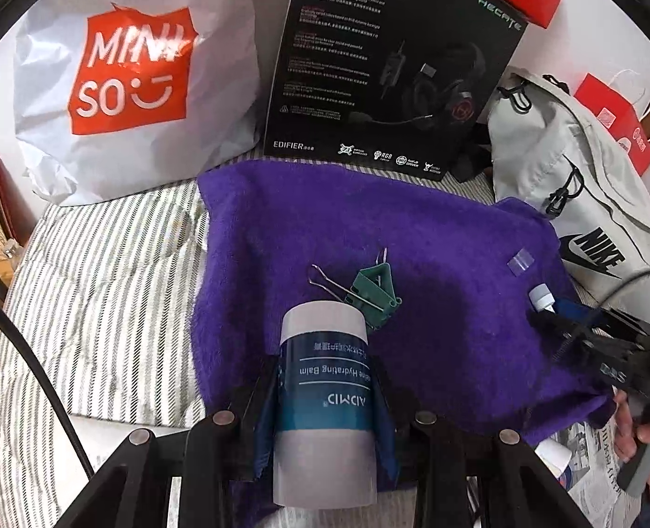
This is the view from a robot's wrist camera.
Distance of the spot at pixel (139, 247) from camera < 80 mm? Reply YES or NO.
NO
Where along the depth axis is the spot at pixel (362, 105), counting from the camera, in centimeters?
about 23.4 cm
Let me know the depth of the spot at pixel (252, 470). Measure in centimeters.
about 5.9 cm
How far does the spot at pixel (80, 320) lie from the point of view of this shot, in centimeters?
about 13.6 cm
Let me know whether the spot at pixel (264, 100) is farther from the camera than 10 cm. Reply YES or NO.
YES
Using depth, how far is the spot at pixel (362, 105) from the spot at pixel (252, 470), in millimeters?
about 272 mm
